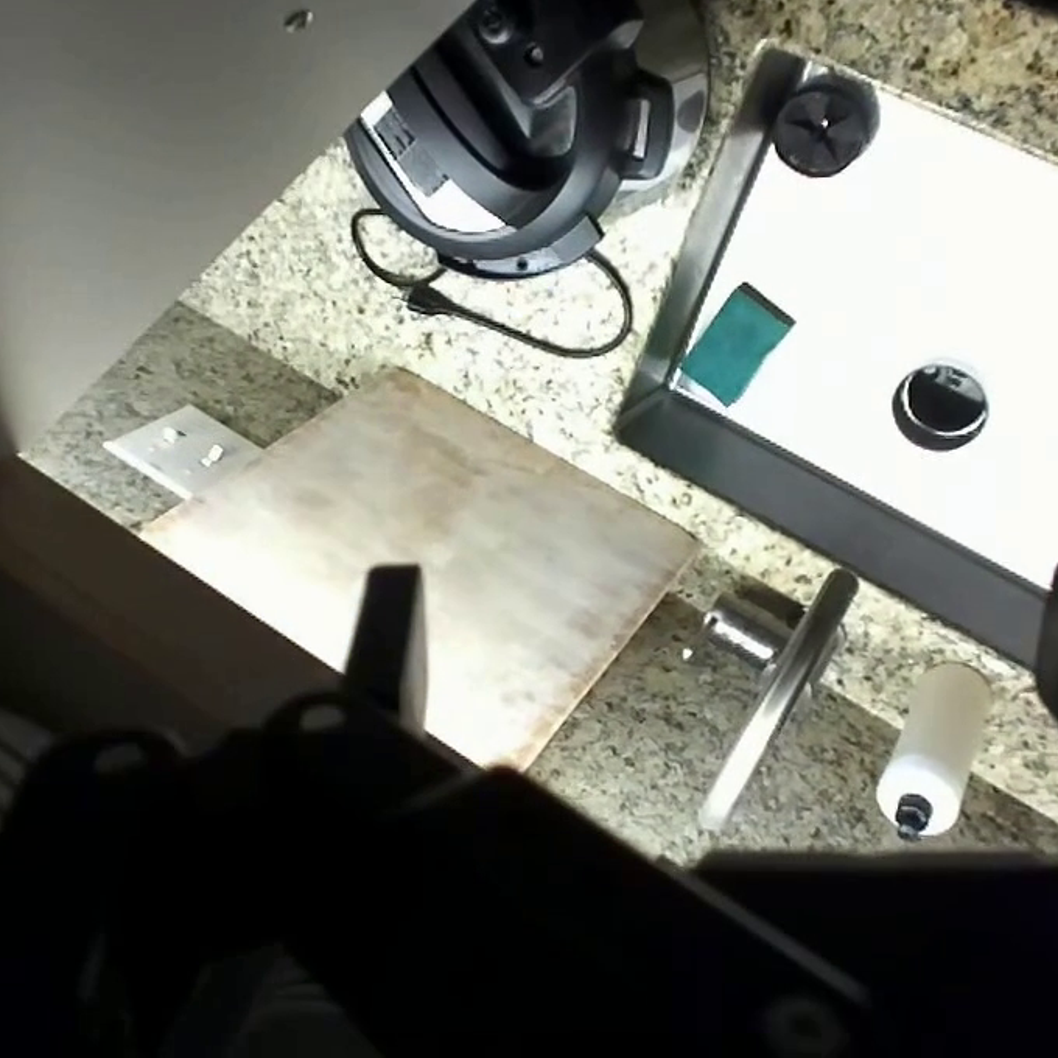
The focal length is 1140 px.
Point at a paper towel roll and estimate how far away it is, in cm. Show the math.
Position in the image: (920, 791)
Edge pixels: (898, 741), (971, 762)
Span in the image = √((971 − 898)² + (762 − 741)²) = 76 px
Real span ≈ 6.1 cm
Depth = focal length × real span ÷ span in the image = 1140 × 6.1 ÷ 76 = 91.5 cm
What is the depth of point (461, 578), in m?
1.018
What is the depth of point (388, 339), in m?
1.229
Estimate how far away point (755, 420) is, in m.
1.239
